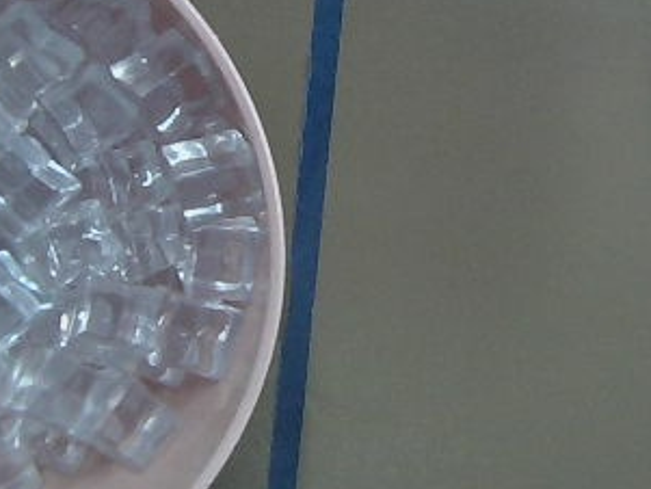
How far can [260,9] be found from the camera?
0.349 meters

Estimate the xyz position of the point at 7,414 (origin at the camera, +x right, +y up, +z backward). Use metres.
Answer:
(-0.095, -0.050, -0.326)

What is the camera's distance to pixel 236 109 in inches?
11.28

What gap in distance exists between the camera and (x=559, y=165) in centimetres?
34.9

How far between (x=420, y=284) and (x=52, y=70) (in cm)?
14.3

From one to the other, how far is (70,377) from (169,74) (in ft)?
0.318

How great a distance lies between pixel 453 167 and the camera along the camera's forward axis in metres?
0.352

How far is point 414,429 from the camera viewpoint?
1.204 ft

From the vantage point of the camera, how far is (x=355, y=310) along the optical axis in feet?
1.189

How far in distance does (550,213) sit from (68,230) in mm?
161

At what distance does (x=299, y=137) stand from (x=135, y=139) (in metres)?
0.068

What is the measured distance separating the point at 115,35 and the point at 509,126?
13.6 cm

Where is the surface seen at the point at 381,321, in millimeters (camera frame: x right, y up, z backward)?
(20, -27, -362)

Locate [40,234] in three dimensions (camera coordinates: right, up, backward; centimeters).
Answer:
(-8.4, 0.4, -31.4)

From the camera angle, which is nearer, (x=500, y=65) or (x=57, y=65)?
(x=57, y=65)

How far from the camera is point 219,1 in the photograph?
35.0 cm

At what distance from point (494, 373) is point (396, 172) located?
8.1 centimetres

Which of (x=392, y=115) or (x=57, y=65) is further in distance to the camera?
(x=392, y=115)

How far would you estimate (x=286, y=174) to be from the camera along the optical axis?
1.173 feet

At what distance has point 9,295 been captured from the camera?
31.7cm
